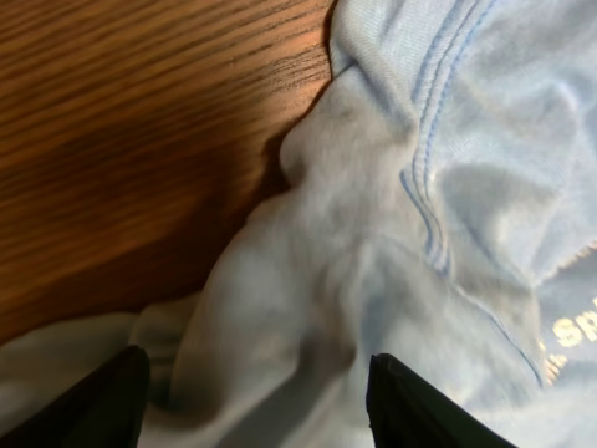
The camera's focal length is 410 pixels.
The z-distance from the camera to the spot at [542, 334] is 5in.
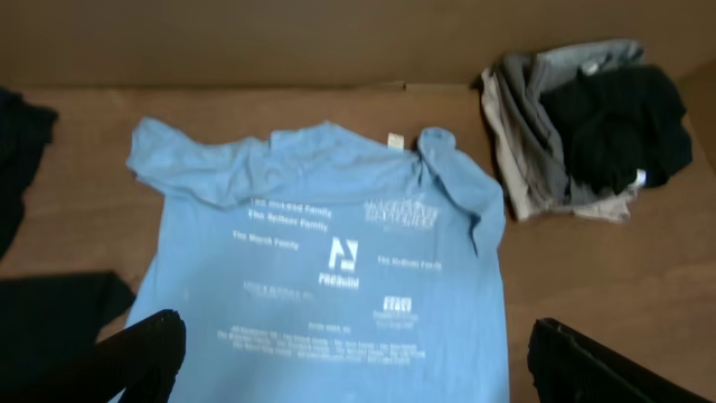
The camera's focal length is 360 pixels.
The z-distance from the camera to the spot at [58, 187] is 17in.
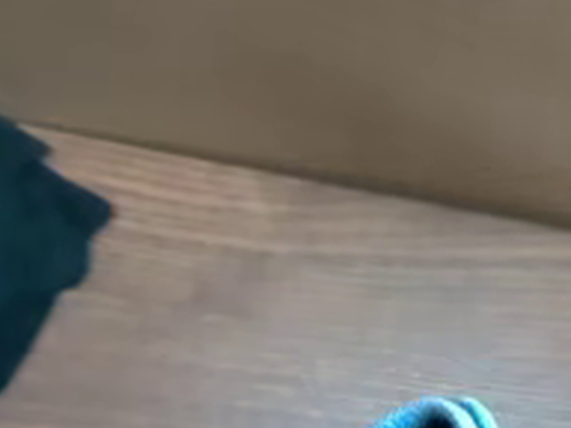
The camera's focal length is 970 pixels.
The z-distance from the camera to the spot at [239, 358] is 19in.
